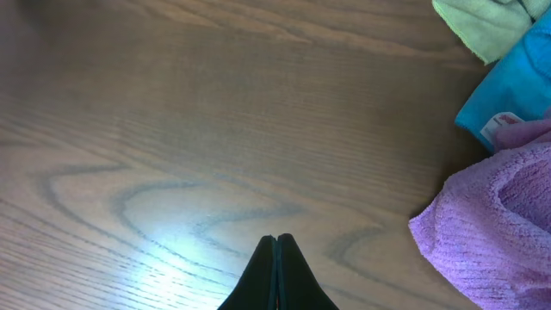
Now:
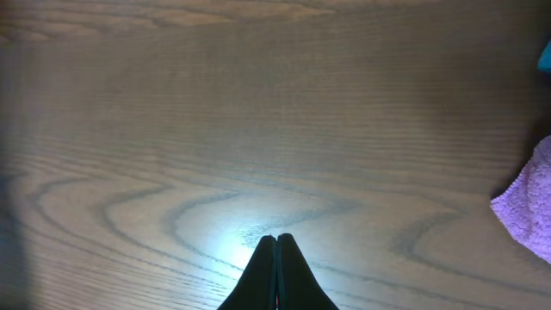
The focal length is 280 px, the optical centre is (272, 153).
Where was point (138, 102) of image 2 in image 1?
[112, 80]
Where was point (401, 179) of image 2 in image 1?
[343, 193]
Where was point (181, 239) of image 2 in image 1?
[127, 221]
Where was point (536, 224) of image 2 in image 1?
[438, 241]
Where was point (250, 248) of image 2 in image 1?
[197, 238]
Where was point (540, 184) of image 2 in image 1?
[444, 209]
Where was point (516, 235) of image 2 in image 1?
[423, 250]
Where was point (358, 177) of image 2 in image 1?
[307, 186]
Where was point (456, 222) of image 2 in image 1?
[381, 236]
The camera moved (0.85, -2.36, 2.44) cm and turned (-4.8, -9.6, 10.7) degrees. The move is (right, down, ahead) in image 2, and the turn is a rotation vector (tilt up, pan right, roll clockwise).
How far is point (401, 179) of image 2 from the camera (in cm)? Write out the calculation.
Same point in image 1: (343, 193)
Lens distortion: small
With the camera's turn undone = (343, 193) rotated by (4.8, 9.6, -10.7) degrees = (399, 152)
Disparity in y = 152 - 179 = -27 px
Pixels from centre = 152 - 153 = -1 px
Depth = (focal length * move down - pixels from centre * move ahead) / disparity = (280 * (-2.36) - (-1) * 2.44) / (-27) = (-660.8 - (-2.44)) / (-27) = -658.36 / (-27) = 24.4 cm
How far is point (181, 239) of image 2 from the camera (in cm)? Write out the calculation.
Same point in image 1: (127, 221)
Lens distortion: small
With the camera's turn undone = (127, 221) rotated by (4.8, 9.6, -10.7) degrees = (196, 213)
Disparity in y = 213 - 239 = -26 px
Pixels from centre = 213 - 153 = 60 px
Depth = (focal length * move down - pixels from centre * move ahead) / disparity = (280 * (-2.36) - 60 * 2.44) / (-26) = (-660.8 - 146.4) / (-26) = -807.2 / (-26) = 31.0 cm
